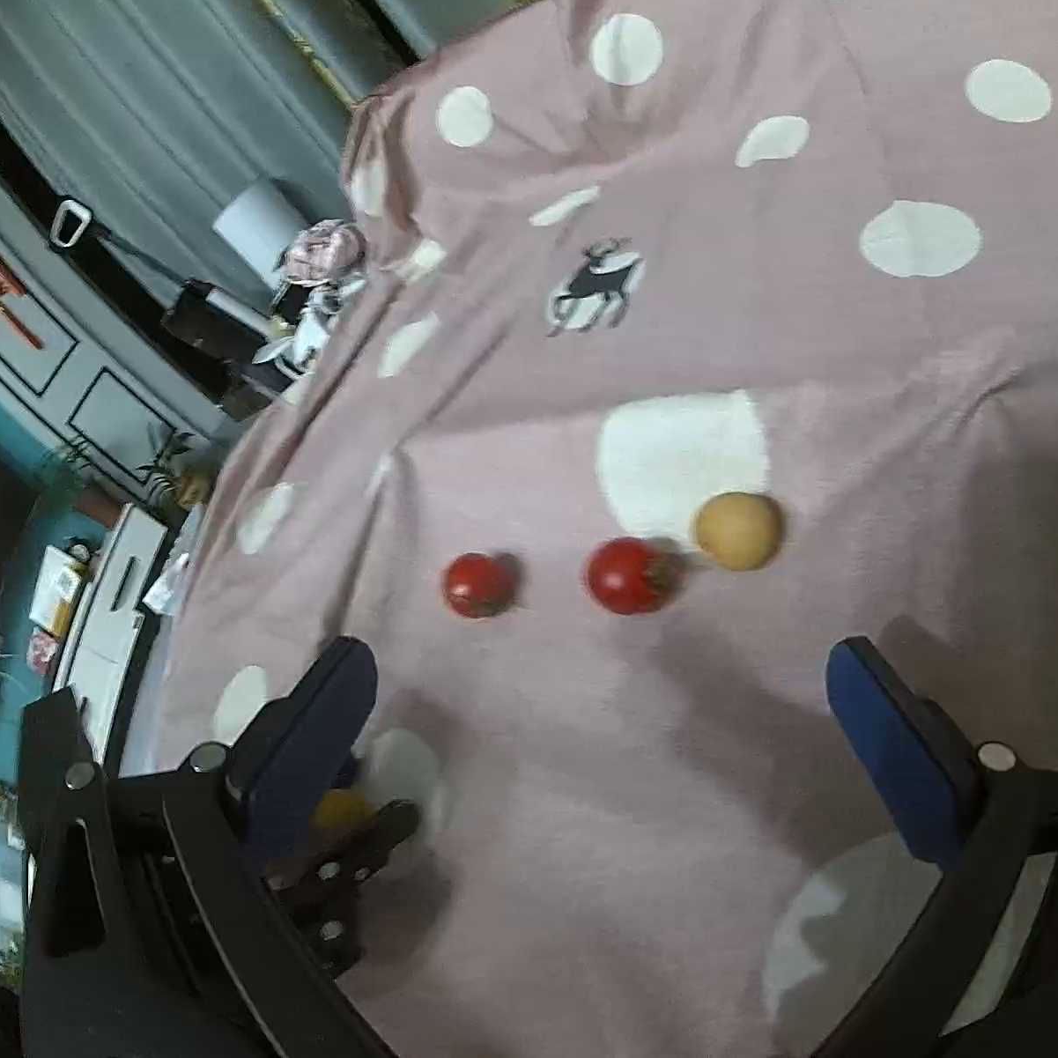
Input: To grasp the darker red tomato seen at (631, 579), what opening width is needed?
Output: 3.1 centimeters.
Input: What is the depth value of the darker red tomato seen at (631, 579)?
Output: 17.9 centimeters.
